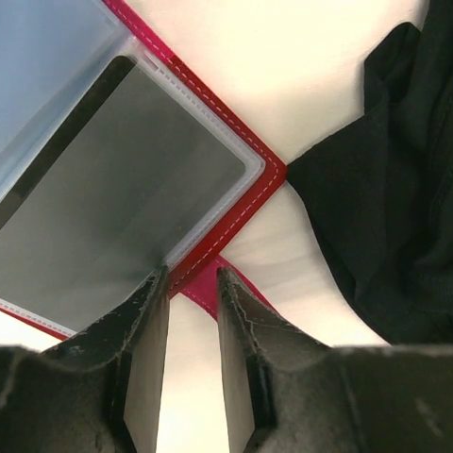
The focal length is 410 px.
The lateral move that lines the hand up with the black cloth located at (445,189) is 3.5 inches right.
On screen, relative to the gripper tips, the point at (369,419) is lower.
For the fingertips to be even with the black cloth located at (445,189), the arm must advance 0.7 inches.
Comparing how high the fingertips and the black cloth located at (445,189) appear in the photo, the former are lower.
